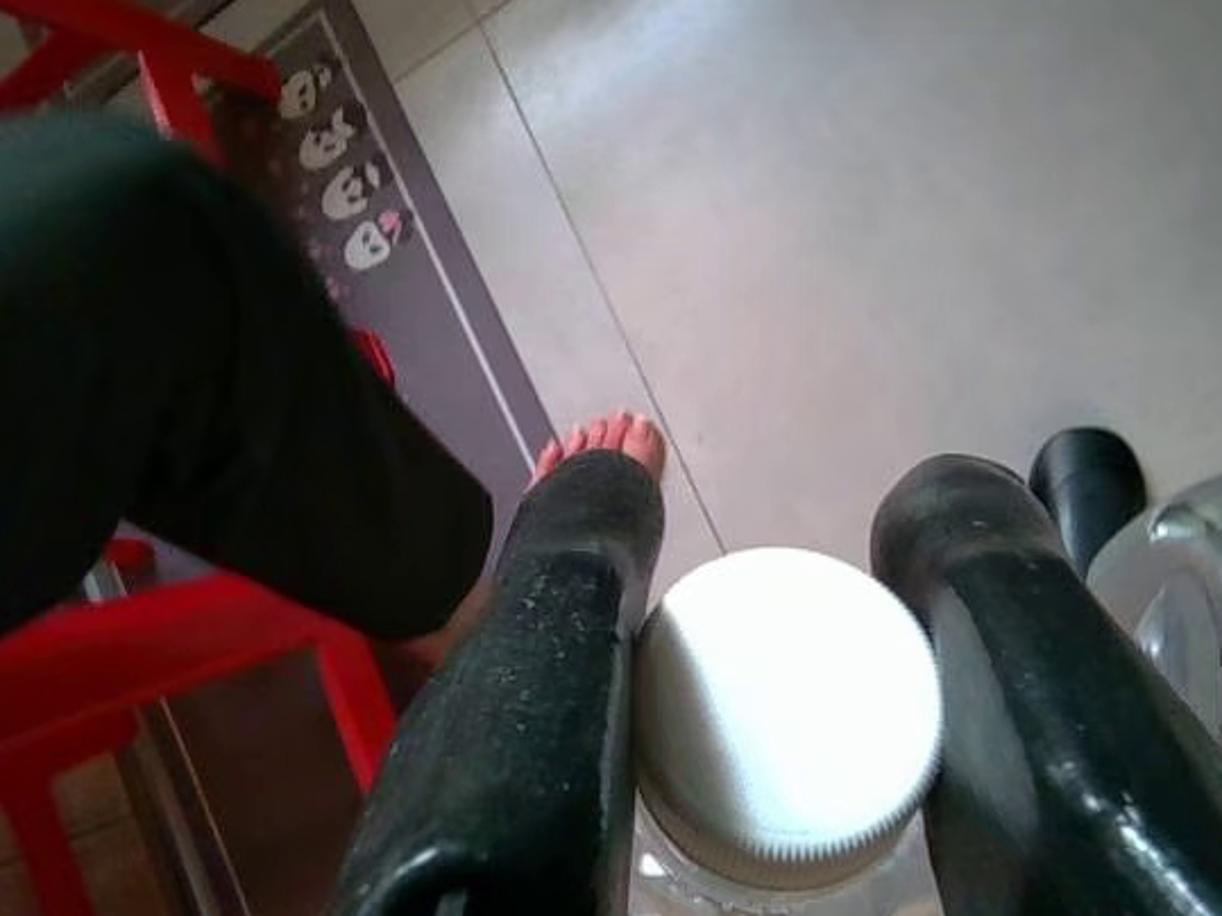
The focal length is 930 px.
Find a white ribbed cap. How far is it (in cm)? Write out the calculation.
Pixel: (785, 681)
Opposite edges: (787, 549), (787, 887)
Size in pixels = 887 - 549 = 338 px
Actual size ≈ 2.8 cm
Depth = focal length * actual size / size in pixels = 930 * 2.8 / 338 = 7.7 cm
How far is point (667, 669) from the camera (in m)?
0.077
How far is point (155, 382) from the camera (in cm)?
29.7
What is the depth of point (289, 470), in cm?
36.5
